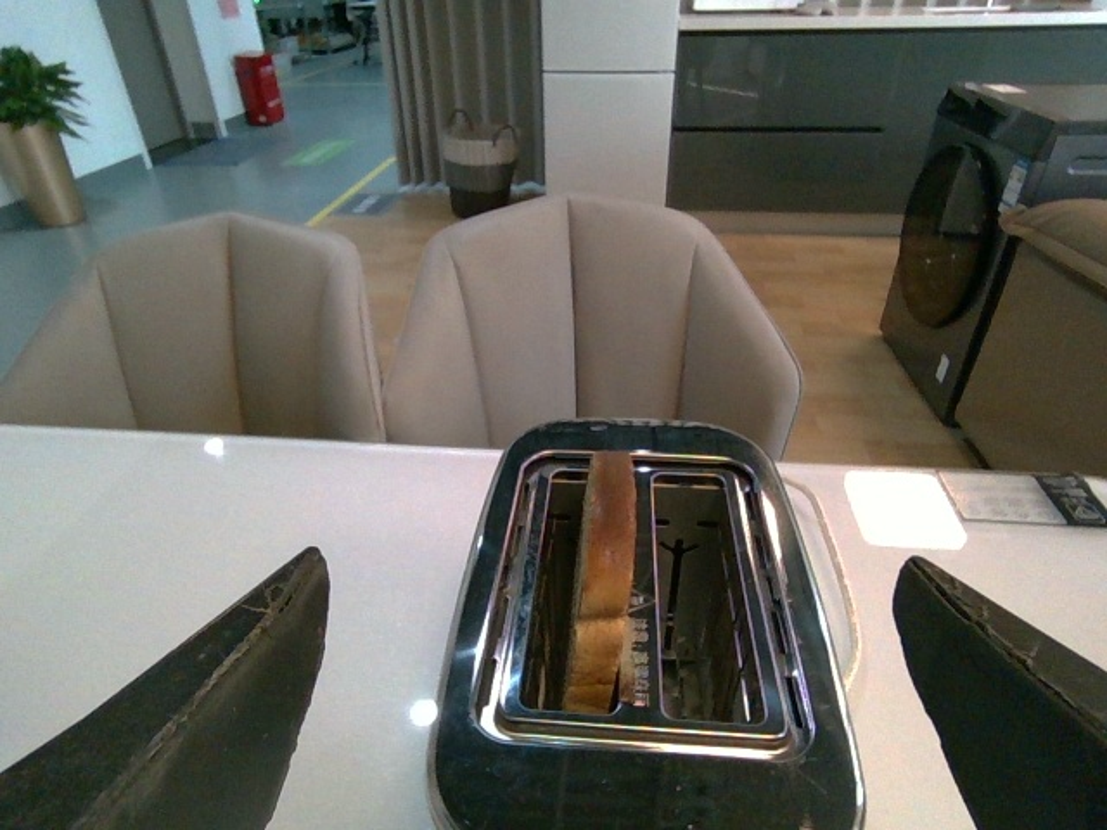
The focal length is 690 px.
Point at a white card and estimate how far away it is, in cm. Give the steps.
Pixel: (900, 510)
Edge pixels: (851, 510), (953, 510)
Size in pixels = 953 − 851 = 102 px
Physical size ≈ 9.4 cm
Distance = focal length × physical size ÷ size in pixels = 690 × 9.4 ÷ 102 = 63.6 cm
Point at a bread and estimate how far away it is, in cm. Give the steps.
Pixel: (604, 576)
Edge pixels: (578, 579), (631, 584)
Size in pixels = √((631 − 578)² + (584 − 579)²) = 53 px
Physical size ≈ 2.1 cm
Distance = focal length × physical size ÷ size in pixels = 690 × 2.1 ÷ 53 = 27.3 cm
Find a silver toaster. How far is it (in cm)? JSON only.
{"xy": [646, 623], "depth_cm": 28.1}
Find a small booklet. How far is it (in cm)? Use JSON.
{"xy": [1024, 500], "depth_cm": 63.6}
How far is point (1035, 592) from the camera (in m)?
0.550
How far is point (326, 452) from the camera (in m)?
0.729
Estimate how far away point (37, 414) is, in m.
0.799
